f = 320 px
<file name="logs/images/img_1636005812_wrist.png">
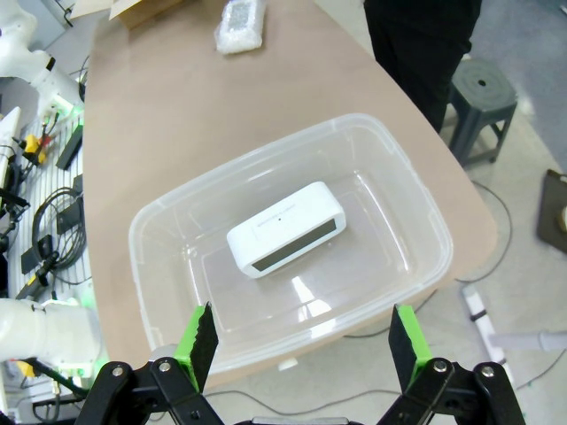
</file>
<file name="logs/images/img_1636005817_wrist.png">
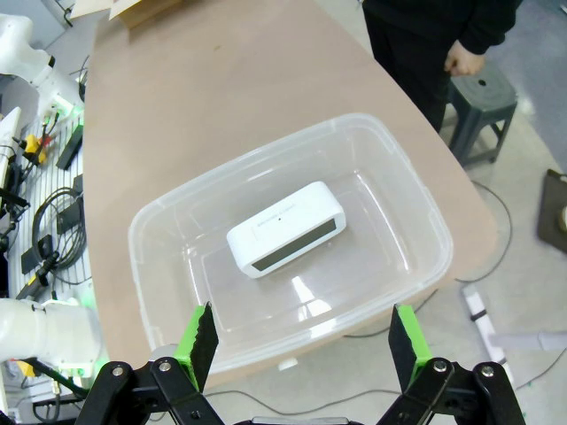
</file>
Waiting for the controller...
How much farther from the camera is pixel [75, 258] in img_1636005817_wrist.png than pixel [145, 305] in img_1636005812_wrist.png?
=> 13.5 inches
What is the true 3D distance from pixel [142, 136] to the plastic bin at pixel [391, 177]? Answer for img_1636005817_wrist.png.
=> approximately 17.8 inches
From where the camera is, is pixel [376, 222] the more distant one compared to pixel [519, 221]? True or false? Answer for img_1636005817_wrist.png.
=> false
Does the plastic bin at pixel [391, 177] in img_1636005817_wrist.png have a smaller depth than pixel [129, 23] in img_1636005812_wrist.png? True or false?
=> true
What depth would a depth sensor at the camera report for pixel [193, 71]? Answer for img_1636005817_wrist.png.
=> approximately 23.3 inches
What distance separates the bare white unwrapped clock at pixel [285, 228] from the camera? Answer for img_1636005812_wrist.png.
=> approximately 13.8 inches
